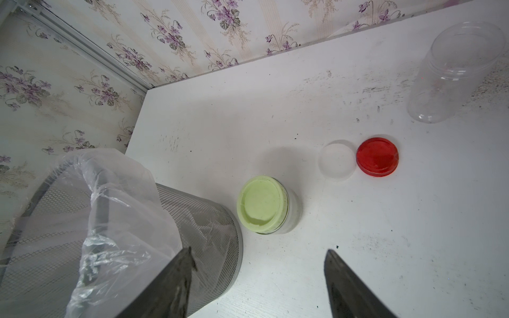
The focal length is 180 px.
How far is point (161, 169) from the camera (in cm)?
57.2
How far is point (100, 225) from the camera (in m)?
0.153
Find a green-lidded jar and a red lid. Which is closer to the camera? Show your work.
Green-lidded jar: pixel (269, 209), depth ≈ 26.6 cm
Red lid: pixel (377, 151), depth ≈ 30.9 cm
Compare the depths: 26.6 < 30.9
Answer: green-lidded jar
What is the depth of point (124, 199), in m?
0.173
